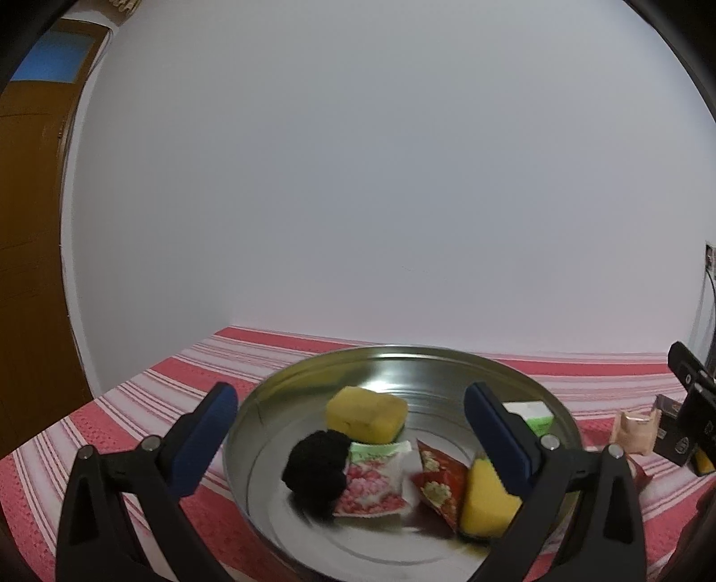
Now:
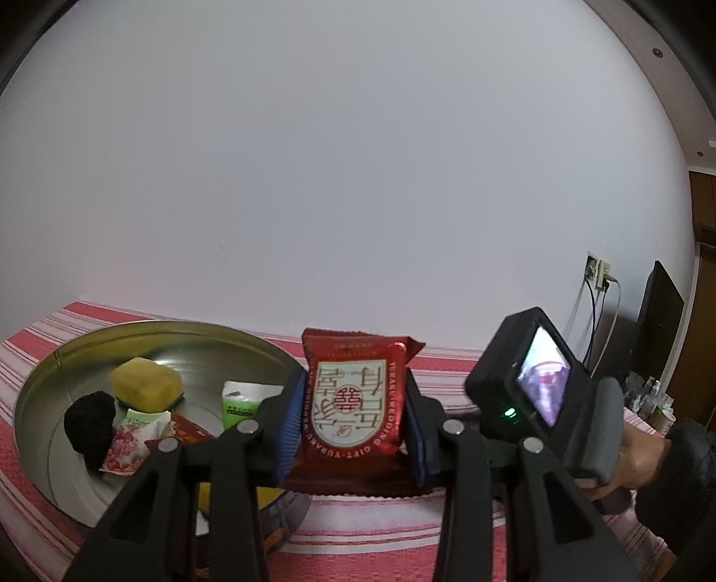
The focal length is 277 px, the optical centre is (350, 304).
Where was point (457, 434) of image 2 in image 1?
on the gripper
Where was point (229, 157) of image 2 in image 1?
[405, 162]
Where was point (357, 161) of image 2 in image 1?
[541, 163]
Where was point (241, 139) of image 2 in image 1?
[415, 142]
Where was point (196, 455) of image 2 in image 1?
on the gripper
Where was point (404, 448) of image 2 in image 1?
moved
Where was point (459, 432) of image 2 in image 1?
on the gripper
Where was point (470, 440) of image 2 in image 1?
on the gripper
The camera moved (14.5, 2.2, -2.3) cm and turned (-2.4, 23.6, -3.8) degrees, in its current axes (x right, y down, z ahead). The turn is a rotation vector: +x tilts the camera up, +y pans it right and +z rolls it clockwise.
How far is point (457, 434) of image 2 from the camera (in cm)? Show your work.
Match in image 1: it moves with the camera, so can't triangulate
Depth: about 7.2 cm
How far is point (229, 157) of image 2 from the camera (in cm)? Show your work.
Match in image 1: (405, 162)
Lens distortion: too large to triangulate
Depth: about 37.5 cm
